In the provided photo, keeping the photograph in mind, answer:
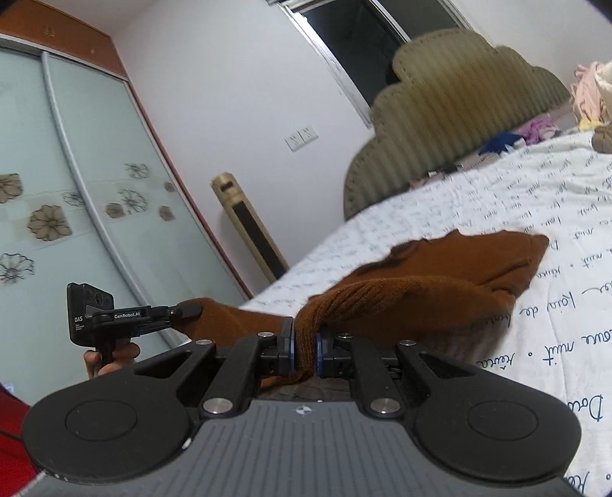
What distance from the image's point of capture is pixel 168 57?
4.683ft

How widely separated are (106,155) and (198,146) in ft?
2.095

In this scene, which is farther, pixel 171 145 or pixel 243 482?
pixel 171 145

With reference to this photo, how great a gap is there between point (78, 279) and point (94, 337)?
637mm

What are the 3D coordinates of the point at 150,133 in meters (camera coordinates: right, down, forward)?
(-0.975, -0.785, 1.525)

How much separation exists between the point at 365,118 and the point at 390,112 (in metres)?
0.158

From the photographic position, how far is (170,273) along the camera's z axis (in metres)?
1.177

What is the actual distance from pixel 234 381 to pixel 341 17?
208.5 centimetres

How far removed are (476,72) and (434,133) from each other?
586 mm

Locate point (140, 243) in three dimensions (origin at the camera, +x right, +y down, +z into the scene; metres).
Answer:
(-0.678, -0.050, 1.054)

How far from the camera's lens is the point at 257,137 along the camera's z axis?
155.3 cm

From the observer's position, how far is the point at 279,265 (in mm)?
1480

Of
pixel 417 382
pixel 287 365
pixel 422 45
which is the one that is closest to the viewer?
pixel 417 382

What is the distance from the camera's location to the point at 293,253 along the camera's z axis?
5.566 feet

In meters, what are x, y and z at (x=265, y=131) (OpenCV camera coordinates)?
(-0.215, -0.724, 1.541)

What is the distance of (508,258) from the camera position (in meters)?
0.329

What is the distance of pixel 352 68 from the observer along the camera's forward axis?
58.07 inches

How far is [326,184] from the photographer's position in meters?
1.590

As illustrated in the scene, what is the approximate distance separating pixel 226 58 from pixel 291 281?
4.977ft

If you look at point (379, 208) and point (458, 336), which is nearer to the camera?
point (458, 336)

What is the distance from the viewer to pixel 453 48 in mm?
1259

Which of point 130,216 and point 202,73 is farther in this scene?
point 202,73

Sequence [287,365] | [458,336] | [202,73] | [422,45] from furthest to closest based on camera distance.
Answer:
[202,73], [422,45], [458,336], [287,365]
